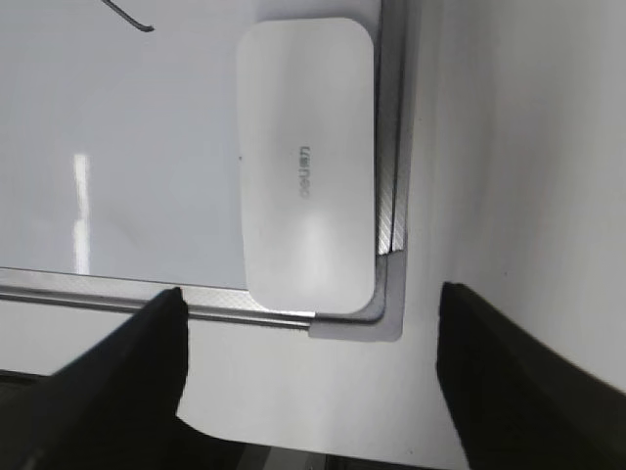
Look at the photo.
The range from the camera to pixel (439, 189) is 255 millimetres.
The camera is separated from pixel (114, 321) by 286 millimetres.
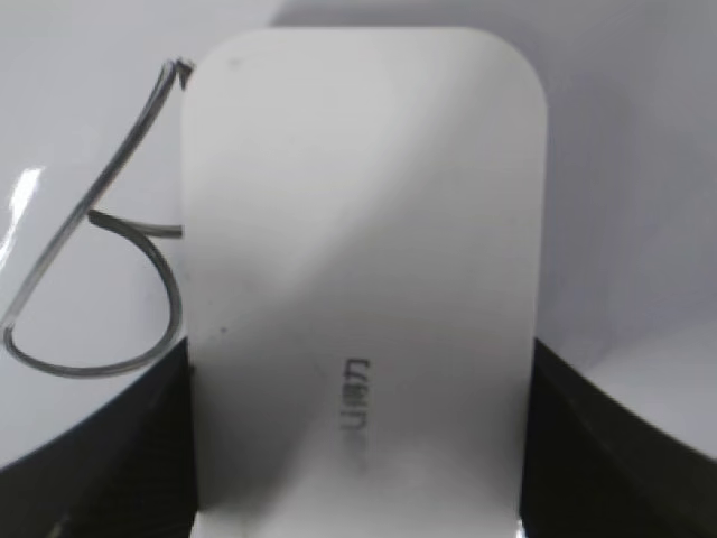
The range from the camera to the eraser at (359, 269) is 93 millimetres.
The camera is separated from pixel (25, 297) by 174 millimetres.
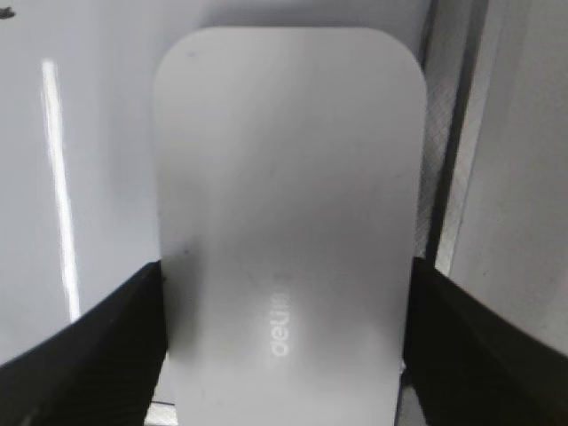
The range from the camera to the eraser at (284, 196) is 100 millimetres.
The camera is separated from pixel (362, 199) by 100 millimetres.
